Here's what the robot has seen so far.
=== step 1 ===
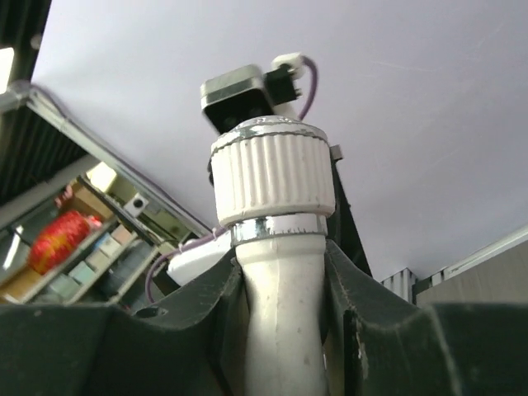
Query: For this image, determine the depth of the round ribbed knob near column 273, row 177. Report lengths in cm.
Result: about 10.3 cm
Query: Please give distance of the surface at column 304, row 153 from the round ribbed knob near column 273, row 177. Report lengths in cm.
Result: about 1.2 cm
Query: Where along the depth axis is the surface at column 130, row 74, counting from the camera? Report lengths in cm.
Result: about 76.4 cm
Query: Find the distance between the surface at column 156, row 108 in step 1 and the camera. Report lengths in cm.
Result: about 78.9 cm
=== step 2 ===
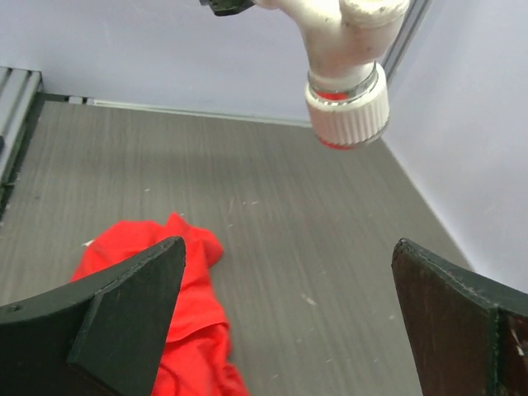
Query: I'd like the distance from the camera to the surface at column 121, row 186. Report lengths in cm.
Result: about 54.9 cm
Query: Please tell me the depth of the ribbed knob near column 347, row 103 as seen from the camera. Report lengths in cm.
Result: about 14.3 cm
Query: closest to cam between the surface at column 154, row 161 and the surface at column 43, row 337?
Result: the surface at column 43, row 337
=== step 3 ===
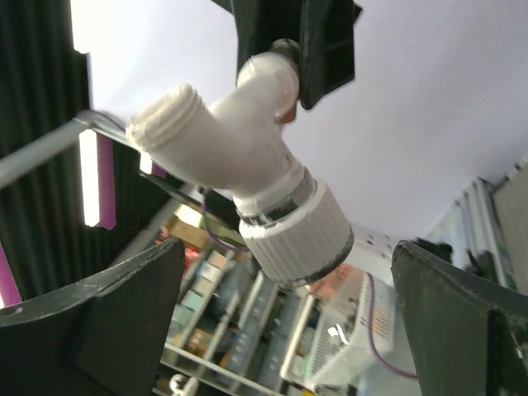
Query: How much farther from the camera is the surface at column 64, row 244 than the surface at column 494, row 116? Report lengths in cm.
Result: about 279.7 cm
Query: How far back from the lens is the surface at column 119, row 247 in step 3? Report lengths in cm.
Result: about 431.2 cm
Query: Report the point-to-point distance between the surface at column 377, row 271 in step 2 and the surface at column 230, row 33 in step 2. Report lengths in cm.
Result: about 53.5 cm
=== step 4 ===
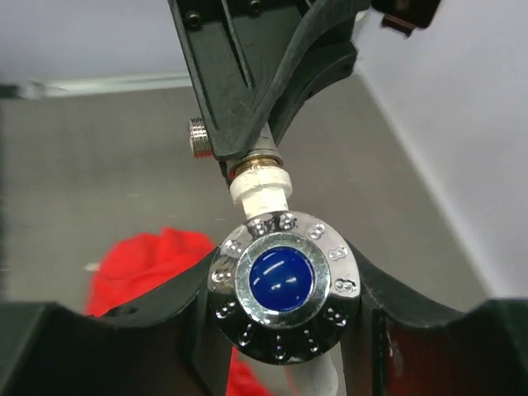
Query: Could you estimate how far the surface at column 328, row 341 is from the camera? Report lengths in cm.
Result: about 9.5 cm
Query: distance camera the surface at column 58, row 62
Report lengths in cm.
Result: about 67.9 cm
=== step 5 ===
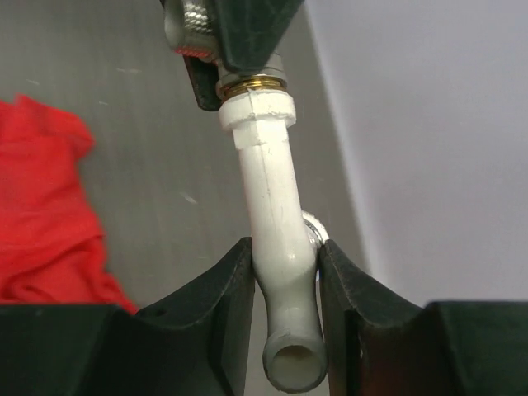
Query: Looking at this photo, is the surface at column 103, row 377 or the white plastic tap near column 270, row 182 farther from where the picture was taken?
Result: the white plastic tap near column 270, row 182
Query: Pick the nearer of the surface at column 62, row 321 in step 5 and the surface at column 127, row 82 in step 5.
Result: the surface at column 62, row 321 in step 5
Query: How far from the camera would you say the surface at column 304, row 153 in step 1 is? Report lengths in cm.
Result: about 10.4 cm
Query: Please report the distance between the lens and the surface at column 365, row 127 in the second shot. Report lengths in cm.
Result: about 15.0 cm
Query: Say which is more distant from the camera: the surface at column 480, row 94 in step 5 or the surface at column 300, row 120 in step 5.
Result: the surface at column 300, row 120 in step 5
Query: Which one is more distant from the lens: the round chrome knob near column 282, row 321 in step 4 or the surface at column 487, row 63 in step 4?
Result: the surface at column 487, row 63 in step 4
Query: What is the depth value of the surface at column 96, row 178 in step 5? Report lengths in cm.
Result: about 44.2 cm
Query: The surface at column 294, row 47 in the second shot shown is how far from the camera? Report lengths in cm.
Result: about 76.4 cm
